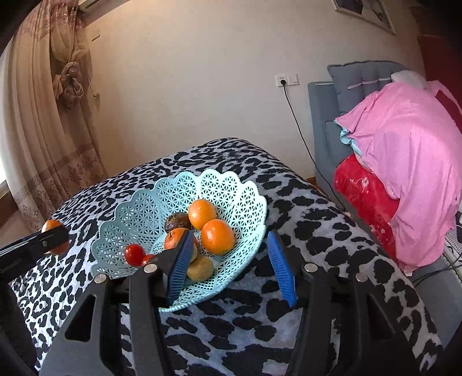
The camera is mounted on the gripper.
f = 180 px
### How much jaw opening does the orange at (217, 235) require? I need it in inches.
1.4 inches.

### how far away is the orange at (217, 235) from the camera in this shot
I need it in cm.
18.5 centimetres.

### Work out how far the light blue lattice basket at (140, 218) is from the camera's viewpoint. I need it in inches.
9.7 inches.

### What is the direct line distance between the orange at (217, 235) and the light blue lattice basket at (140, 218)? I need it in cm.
13.8 centimetres.

